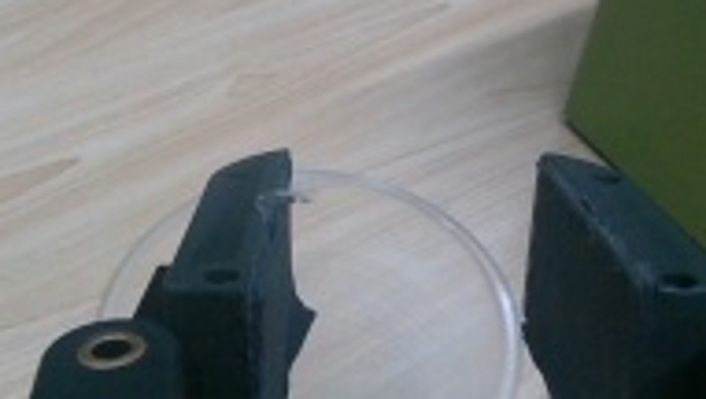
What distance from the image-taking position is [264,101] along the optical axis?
0.311 metres

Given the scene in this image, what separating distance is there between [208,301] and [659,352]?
0.141 feet

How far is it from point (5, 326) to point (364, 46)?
0.179 m

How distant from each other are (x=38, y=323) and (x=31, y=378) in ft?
0.061

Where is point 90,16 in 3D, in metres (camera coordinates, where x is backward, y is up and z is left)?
(-0.343, 0.079, 0.113)

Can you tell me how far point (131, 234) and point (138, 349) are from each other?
0.200 meters

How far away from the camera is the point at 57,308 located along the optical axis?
9.60 inches

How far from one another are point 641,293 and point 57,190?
239 mm

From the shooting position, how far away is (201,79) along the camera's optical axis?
1.043 ft

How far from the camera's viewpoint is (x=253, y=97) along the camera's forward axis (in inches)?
12.31

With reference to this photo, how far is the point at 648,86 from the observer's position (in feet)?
0.867

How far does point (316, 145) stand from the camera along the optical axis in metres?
0.296

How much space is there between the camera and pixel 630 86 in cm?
27.1

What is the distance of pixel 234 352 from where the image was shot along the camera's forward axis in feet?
0.249

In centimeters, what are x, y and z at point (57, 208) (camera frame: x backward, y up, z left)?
(-27.0, -0.3, 10.0)

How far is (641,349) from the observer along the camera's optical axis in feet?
0.251

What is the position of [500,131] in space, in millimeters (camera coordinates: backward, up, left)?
(-307, 26, -56)
